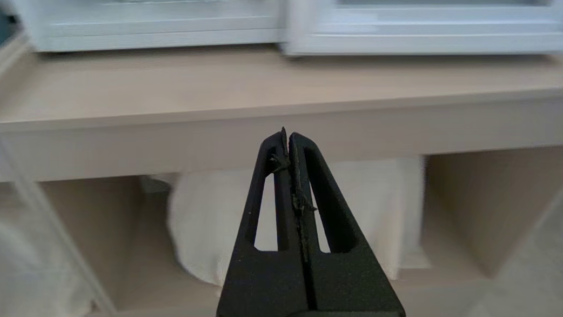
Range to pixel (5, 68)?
40.6 cm
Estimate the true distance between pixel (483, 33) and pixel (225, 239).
53.6 cm
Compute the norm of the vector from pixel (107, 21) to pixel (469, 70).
47.7 cm
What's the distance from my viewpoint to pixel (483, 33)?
44.7 cm
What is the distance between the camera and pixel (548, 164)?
62.2 cm
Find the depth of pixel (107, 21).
45.4 cm
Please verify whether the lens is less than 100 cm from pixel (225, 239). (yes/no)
yes
